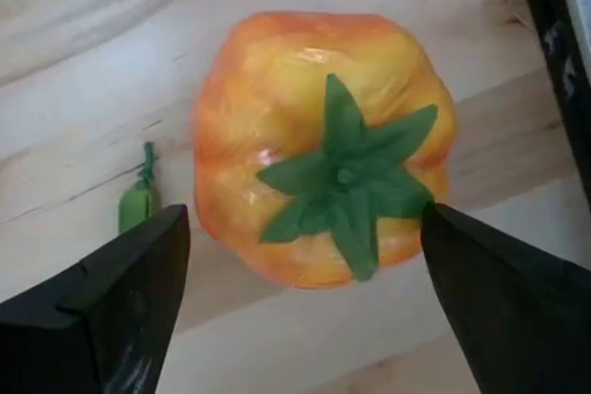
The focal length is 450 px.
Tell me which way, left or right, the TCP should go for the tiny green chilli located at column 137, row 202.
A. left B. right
A
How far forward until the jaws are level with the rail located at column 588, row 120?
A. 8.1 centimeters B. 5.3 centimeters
B
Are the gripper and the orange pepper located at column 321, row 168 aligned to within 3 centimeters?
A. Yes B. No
A
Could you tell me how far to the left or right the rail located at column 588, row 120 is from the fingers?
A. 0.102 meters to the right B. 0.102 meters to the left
A
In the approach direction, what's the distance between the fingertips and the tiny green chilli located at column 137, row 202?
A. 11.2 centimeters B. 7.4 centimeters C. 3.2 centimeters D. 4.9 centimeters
D
